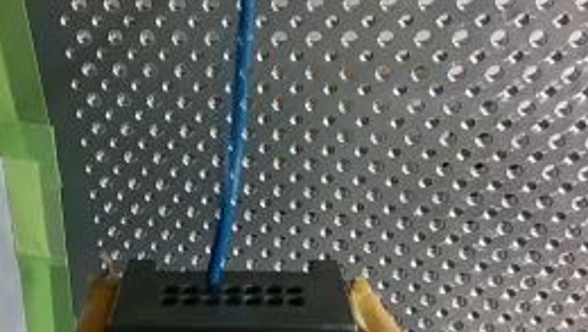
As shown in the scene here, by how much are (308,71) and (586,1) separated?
150 mm

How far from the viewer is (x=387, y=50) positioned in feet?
1.315

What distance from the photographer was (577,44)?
1.288ft

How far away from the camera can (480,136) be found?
42.4 centimetres

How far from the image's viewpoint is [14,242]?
48.7 cm

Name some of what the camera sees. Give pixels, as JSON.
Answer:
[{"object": "black connector", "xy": [234, 321]}, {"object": "blue cable", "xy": [238, 125]}]

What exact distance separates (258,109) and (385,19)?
91mm

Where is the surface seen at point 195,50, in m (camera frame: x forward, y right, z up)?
(0.410, -0.059, 0.069)

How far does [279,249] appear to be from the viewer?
0.468 metres

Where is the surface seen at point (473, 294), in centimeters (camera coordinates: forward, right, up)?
(47.0, 12.0, -8.7)

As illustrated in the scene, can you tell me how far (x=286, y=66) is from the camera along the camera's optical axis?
41.0cm

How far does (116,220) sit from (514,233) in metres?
0.264

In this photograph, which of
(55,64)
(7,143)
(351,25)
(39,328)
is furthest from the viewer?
(39,328)

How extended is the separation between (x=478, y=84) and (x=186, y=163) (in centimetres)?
18.5

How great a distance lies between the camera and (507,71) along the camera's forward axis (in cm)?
40.1

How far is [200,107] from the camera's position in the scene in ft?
1.395

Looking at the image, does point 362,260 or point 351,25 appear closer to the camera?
point 351,25

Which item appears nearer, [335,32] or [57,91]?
[335,32]
